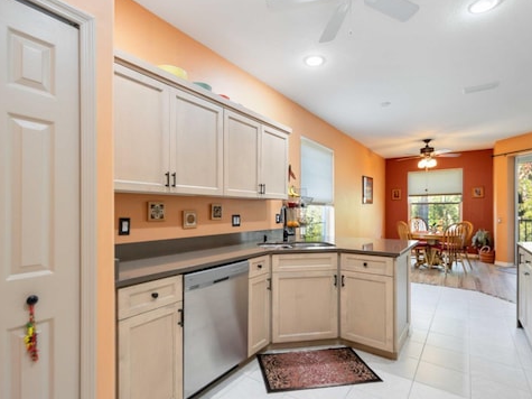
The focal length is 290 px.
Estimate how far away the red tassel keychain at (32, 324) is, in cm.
106.5
